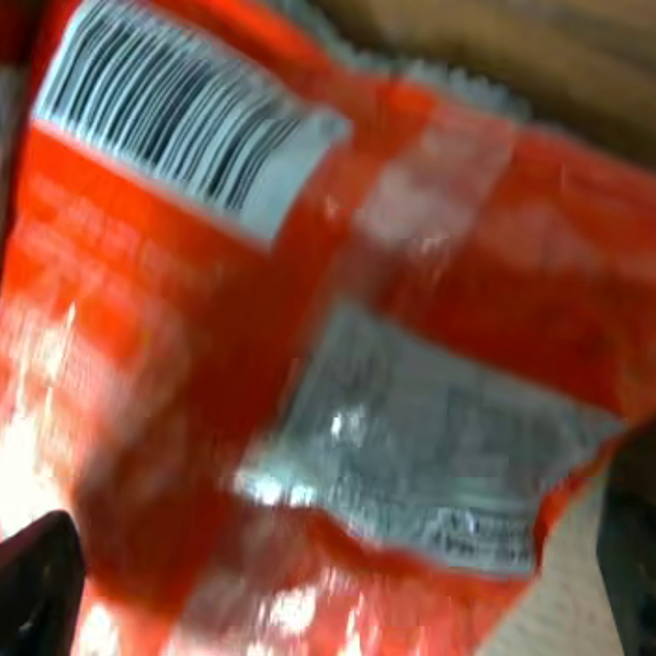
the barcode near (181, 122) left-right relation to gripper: left
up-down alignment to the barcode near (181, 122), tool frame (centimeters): up by 6.4
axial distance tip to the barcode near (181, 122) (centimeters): 1.0
